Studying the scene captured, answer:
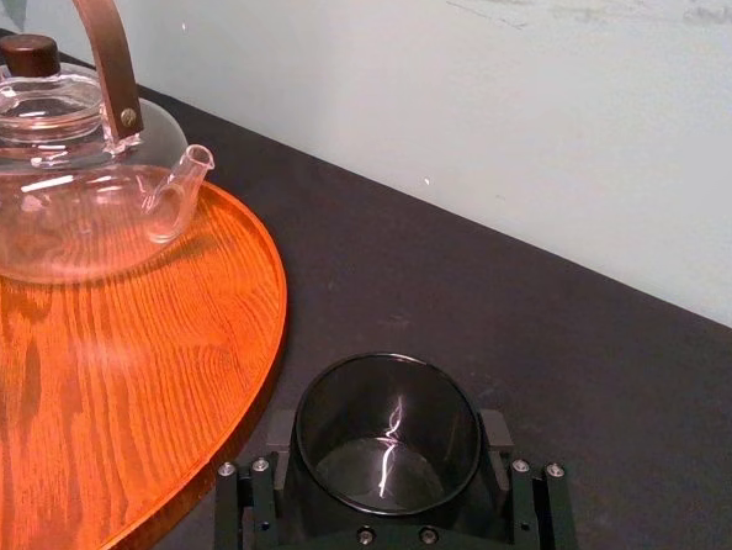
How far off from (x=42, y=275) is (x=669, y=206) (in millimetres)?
380

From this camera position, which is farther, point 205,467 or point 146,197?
point 146,197

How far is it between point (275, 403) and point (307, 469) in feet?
0.274

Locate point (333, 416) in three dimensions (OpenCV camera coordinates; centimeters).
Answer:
(-1.3, 5.7, 19.5)

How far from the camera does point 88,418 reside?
0.719 ft

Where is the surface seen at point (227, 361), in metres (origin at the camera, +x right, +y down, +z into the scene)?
(-0.072, 0.045, 0.250)

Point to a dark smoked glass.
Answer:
[387, 435]

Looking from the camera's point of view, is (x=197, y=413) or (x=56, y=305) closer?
(x=197, y=413)

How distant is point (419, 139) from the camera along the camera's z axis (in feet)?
1.284

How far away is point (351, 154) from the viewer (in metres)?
0.438

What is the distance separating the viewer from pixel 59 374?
0.237 m

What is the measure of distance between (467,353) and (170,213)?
0.610ft

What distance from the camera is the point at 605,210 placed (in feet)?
1.089

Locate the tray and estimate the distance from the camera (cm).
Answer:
[122, 384], 23.5 cm

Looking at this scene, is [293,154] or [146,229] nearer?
[146,229]

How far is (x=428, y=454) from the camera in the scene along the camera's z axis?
0.653 ft

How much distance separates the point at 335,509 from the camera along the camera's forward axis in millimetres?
155

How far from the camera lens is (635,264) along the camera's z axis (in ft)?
1.106

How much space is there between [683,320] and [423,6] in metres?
0.274
